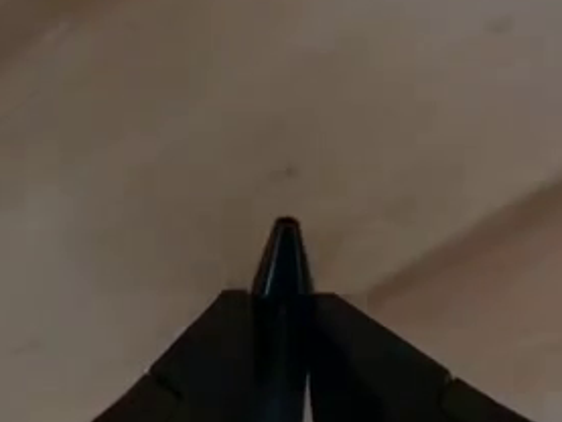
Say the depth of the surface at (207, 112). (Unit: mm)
Somewhere near 107 millimetres.
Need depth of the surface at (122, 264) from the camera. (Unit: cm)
That's 11.4 centimetres.
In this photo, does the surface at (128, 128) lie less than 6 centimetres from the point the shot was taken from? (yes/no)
no
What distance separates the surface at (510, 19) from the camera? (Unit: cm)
That's 11.2 centimetres.
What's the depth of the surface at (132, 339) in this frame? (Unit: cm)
Depth: 11.9 centimetres.
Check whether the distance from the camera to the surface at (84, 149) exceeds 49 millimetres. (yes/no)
yes
